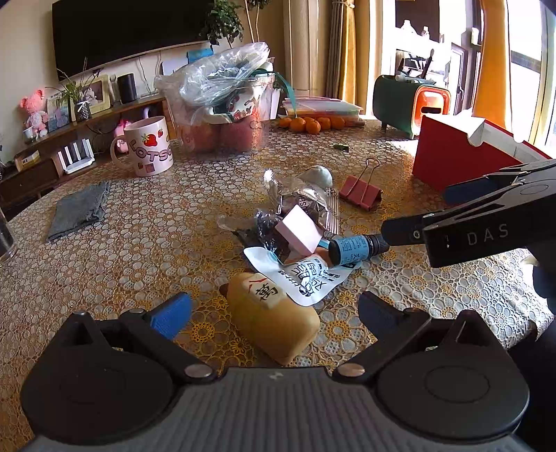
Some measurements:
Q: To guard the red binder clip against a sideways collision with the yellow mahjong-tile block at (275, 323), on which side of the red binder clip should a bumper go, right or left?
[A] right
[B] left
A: [B] left
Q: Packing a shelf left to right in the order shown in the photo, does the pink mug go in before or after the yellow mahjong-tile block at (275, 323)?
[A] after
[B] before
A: [B] before
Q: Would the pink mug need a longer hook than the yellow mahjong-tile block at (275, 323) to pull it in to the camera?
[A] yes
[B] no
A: [A] yes
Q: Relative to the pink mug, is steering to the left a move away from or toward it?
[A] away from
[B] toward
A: [B] toward
